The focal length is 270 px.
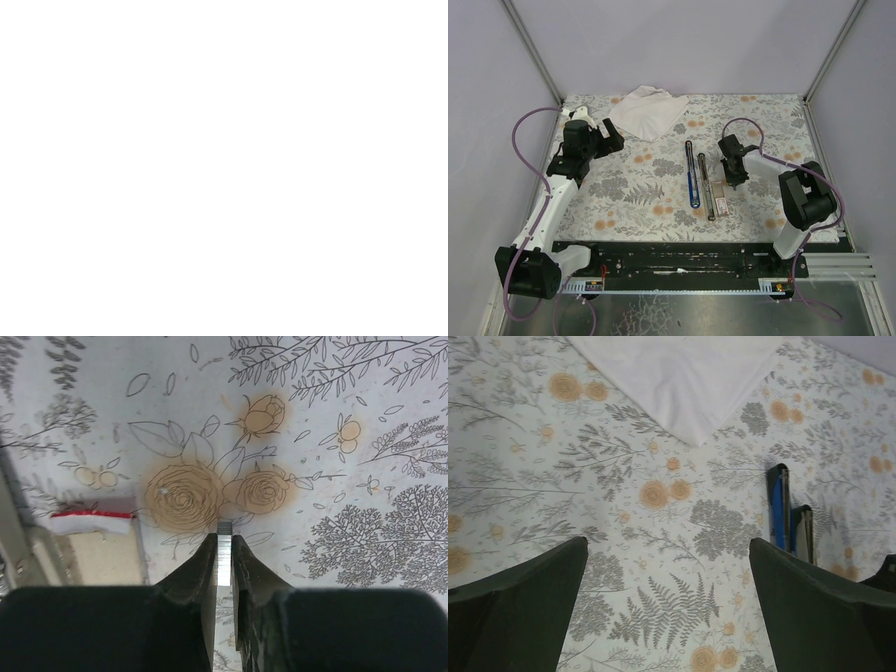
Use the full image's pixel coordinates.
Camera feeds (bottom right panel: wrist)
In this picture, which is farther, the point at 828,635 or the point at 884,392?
the point at 884,392

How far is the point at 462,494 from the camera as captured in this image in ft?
0.969

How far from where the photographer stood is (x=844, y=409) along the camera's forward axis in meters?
0.555

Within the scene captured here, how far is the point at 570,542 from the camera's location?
0.132m

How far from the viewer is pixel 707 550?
396 mm

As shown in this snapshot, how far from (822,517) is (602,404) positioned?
41.8 cm

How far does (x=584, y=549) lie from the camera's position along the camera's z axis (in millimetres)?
147

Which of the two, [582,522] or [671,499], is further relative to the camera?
[671,499]

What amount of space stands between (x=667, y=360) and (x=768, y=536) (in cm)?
31.3

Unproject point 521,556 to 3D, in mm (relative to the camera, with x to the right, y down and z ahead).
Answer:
(-173, 56, 308)

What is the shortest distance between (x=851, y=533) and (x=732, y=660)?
33.0 cm

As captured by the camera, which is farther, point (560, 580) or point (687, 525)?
point (687, 525)

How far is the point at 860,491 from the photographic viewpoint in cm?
53.8

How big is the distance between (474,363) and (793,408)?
0.492 m

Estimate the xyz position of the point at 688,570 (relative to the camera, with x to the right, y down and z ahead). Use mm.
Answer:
(22, 88, 381)

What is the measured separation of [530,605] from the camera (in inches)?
3.57

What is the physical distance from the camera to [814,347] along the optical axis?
0.547 m

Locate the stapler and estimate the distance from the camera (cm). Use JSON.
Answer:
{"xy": [778, 508], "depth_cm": 42.7}
